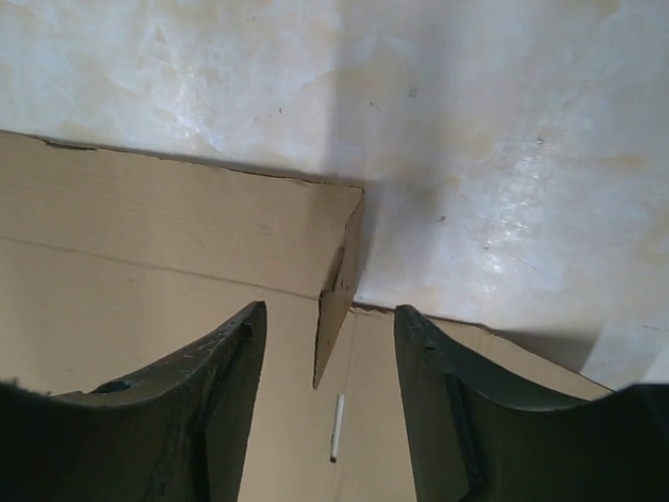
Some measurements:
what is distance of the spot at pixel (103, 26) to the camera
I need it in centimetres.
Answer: 16.4
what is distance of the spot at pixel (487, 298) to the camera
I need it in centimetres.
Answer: 18.7
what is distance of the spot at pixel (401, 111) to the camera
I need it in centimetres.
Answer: 15.7
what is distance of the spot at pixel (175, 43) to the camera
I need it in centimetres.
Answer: 16.1
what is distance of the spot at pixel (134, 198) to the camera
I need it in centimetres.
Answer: 19.9
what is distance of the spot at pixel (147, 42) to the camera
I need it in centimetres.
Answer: 16.3
